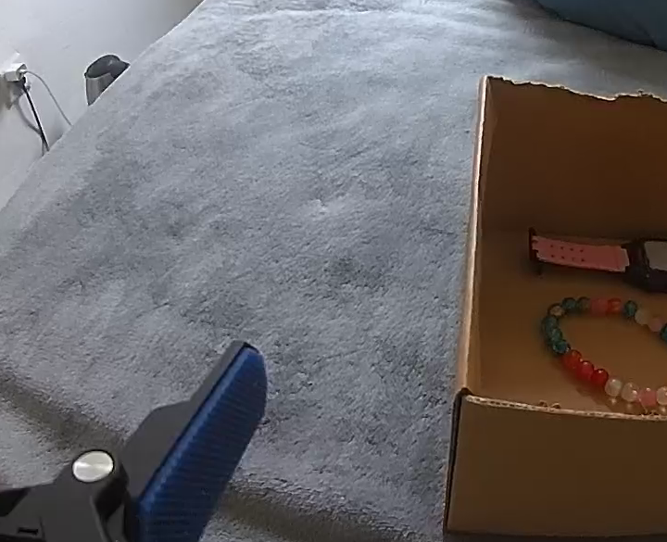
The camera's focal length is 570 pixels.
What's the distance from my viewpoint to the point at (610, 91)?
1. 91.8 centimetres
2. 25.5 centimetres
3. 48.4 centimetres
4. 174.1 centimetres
3.
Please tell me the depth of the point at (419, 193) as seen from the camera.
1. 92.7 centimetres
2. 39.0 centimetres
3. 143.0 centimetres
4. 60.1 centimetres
2.
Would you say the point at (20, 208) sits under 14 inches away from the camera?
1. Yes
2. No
2.
